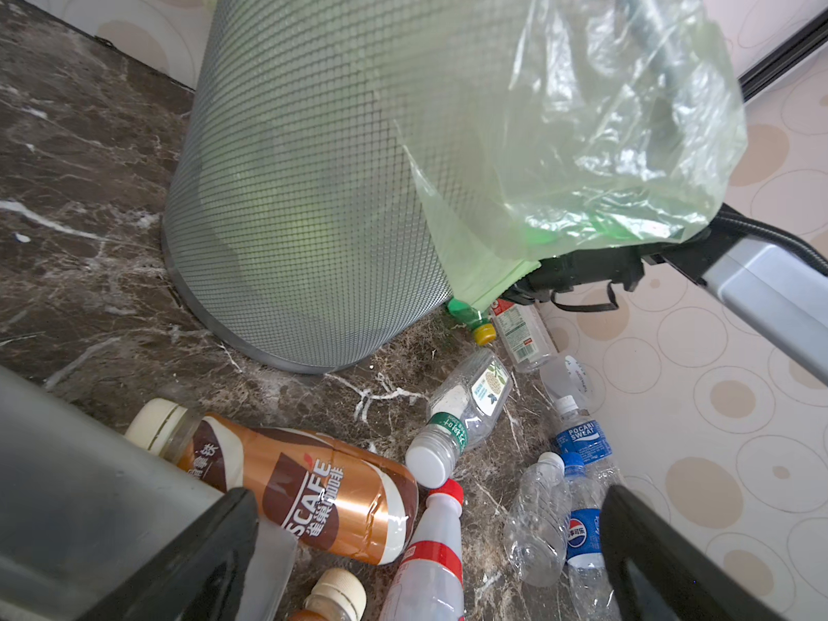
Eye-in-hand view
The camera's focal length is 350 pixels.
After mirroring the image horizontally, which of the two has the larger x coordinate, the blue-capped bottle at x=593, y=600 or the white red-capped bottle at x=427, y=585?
the white red-capped bottle
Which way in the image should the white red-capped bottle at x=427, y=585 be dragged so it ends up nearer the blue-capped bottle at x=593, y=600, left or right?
right
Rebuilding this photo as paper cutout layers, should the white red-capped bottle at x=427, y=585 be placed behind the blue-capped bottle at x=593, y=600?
no
